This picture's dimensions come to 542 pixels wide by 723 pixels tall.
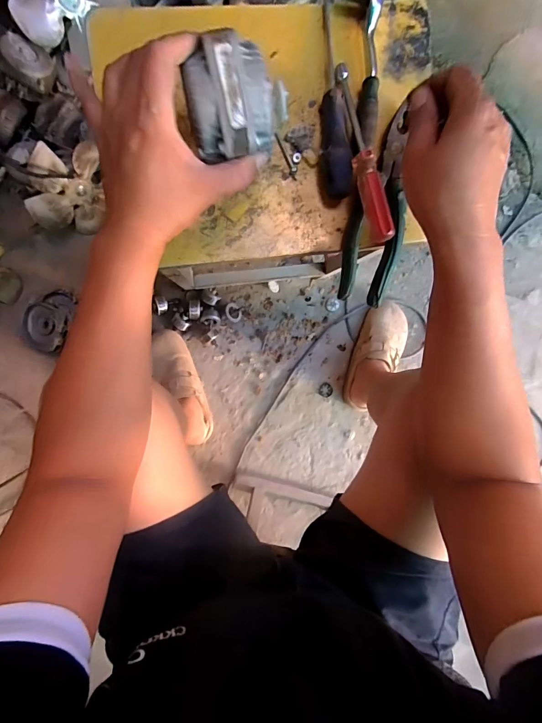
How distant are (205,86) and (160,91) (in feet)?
0.109

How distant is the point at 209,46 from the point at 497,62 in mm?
954

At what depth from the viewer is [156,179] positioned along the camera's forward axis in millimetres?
264

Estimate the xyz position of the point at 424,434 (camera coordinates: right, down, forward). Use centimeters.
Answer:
(13.6, 6.5, 32.2)

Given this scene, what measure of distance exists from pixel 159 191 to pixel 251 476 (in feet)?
2.193

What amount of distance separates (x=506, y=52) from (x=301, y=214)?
89.5 centimetres

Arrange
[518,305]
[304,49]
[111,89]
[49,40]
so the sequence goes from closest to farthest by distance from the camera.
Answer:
[111,89] < [304,49] < [49,40] < [518,305]

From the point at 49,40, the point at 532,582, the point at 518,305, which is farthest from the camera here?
the point at 518,305

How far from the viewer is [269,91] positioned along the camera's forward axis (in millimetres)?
269

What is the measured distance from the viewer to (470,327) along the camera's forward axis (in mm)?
269

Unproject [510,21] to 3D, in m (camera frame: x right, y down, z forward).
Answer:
(0.554, -0.786, 0.845)

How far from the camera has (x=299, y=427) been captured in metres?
0.832

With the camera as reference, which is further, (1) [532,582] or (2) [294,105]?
(2) [294,105]

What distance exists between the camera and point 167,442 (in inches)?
15.75

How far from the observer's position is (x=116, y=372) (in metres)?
0.281

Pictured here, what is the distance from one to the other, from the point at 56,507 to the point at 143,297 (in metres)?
0.161

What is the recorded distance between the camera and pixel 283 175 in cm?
37.3

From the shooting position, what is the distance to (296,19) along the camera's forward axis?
35.7 centimetres

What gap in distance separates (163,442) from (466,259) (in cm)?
33.0

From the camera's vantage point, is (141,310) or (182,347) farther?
(182,347)

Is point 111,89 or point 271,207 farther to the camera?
point 271,207

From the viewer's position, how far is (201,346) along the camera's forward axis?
801mm

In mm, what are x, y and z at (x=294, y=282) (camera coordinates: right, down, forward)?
(53, -176, 817)
